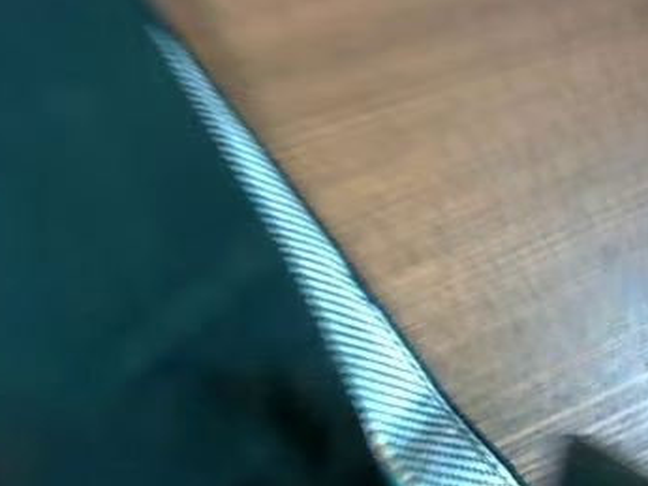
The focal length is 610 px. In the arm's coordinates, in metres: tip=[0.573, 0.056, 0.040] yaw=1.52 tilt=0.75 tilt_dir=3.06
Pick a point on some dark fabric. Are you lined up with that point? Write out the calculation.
Dark fabric: pixel (2, 297)
Spot straight below the gripper: (295, 455)
Error right in the image ≈ -0.067 m
Error up in the image ≈ 0.033 m
Image right, in the arm's axes = (cos(yaw), sin(yaw)) = (cos(1.52), sin(1.52)) = (0.051, 0.999)
Image up, in the arm's axes = (-sin(yaw), cos(yaw)) = (-0.999, 0.051)
Move = error right * image right + error up * image up = -0.067 * (0.051, 0.999) + 0.033 * (-0.999, 0.051) = (-0.036, -0.065) m
New position = tip + move = (0.573, 0.056) + (-0.036, -0.065) = (0.537, -0.009) m
Length of the move = sqrt((-0.036)^2 + (-0.065)^2) = 0.074 m
Lined up (within 0.02 m)? 0.074 >= 0.02, so no
